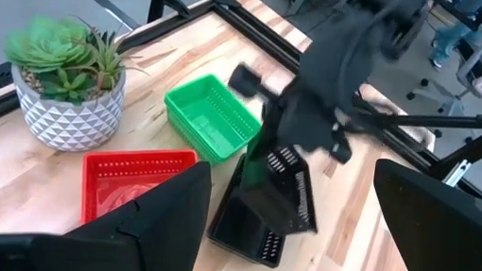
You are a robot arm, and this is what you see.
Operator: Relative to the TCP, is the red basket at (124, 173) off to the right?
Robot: No
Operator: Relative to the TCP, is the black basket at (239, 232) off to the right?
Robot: No
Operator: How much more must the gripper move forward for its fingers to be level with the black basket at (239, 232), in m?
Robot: 0.300 metres
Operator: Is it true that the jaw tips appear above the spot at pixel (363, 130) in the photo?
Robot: No
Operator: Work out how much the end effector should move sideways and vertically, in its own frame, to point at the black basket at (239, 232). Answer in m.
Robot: Left: 0.051 metres and down: 0.278 metres
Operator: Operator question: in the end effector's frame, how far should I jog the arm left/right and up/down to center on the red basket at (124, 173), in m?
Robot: Left: 0.224 metres and down: 0.176 metres
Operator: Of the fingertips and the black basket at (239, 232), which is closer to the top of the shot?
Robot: The fingertips
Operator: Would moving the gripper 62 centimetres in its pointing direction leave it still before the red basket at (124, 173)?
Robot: No
